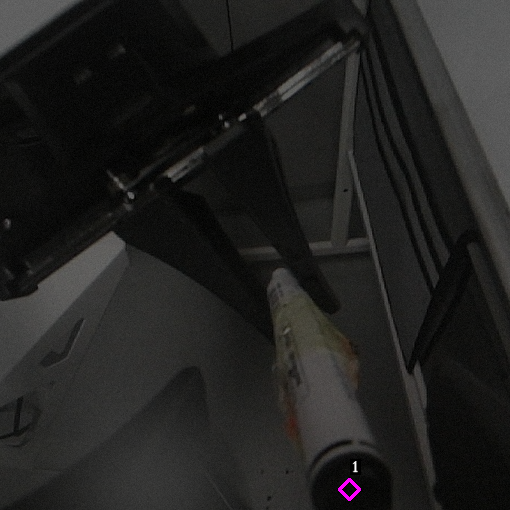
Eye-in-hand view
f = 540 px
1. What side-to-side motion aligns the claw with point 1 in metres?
Right 0.003 metres.
